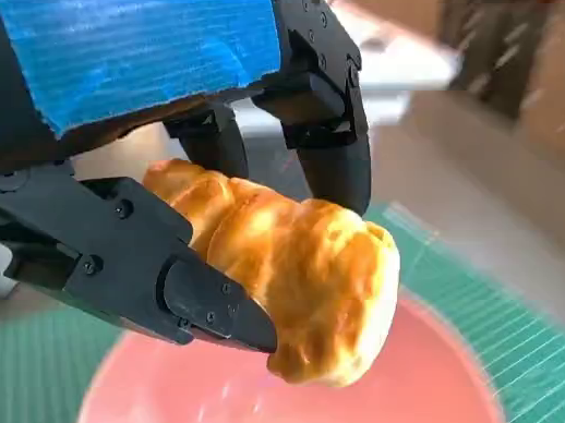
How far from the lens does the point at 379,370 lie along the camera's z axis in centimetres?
26.2

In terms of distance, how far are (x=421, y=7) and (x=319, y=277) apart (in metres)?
3.312

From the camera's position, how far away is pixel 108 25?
0.056 meters

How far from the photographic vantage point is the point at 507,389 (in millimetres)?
323

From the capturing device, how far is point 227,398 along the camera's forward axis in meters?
0.270

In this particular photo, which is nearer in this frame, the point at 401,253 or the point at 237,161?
the point at 237,161

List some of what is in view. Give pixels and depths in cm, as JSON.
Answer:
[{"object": "bread roll", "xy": [303, 273], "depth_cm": 13.7}, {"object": "bowl", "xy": [163, 403], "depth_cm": 23.8}]

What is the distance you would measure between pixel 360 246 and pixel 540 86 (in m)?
2.683

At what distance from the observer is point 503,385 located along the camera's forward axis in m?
0.327

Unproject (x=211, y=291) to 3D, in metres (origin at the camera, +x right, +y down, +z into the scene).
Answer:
(-0.018, 0.020, 0.109)

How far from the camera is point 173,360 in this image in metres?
0.253

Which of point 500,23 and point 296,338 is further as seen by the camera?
point 500,23

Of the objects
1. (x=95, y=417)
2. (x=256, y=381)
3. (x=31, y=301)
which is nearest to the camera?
(x=95, y=417)

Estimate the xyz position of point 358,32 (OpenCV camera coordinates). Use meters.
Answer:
(0.215, -0.510, 1.192)

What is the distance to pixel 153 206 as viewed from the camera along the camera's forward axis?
95 mm

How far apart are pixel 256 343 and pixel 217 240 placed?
0.035 m

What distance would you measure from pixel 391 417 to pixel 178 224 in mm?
209

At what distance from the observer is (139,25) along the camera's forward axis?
0.058m
